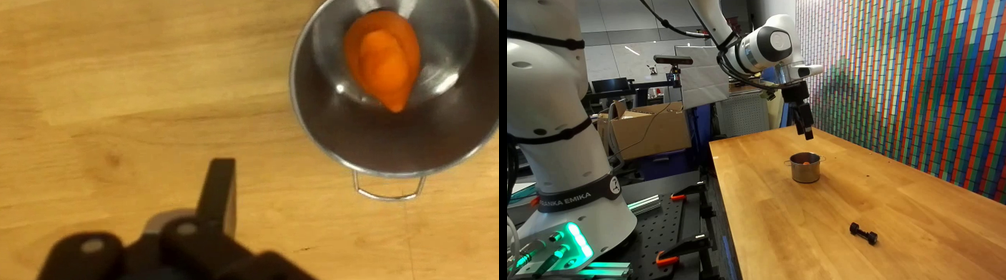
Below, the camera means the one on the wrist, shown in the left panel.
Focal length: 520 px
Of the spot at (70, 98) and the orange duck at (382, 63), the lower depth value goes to the orange duck at (382, 63).
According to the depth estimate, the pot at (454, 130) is 26.5 cm from the camera.
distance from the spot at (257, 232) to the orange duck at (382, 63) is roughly 16.9 cm
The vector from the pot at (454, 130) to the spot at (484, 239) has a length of 11.2 cm.
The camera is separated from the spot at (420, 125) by 28.3 cm.
